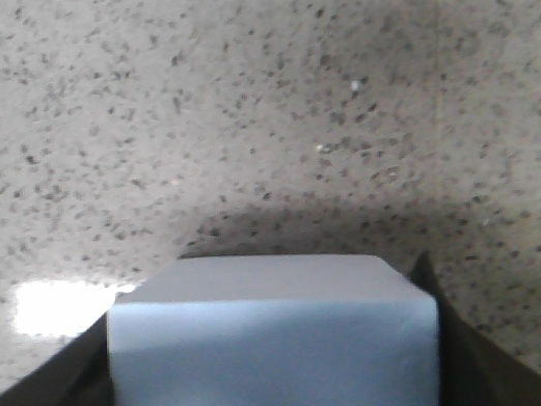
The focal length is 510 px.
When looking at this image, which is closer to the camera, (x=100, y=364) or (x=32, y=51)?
(x=100, y=364)

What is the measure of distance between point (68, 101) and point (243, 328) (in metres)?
0.095

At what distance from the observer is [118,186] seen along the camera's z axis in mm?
149

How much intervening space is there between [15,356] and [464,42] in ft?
0.519

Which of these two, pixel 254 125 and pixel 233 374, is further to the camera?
pixel 254 125

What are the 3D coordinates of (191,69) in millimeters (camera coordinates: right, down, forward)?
(-23, -39, 148)

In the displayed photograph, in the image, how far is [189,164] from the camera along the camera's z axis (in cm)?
14.9

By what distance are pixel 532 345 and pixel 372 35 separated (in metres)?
0.100

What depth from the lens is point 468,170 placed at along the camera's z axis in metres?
0.148

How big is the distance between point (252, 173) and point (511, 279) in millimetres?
80

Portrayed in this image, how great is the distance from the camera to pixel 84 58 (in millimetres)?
148

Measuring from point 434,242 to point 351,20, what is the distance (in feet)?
0.224

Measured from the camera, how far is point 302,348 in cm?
8.9

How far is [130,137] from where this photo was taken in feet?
0.487

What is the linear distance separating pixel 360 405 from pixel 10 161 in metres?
0.118

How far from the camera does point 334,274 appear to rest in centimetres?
11.5

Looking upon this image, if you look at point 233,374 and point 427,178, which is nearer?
point 233,374

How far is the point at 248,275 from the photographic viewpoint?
115mm

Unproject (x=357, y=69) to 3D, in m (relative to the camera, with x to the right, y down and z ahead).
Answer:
(0.025, -0.039, 0.148)

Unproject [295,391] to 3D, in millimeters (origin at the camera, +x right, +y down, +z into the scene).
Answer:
(4, 32, 89)

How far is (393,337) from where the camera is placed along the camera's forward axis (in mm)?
89
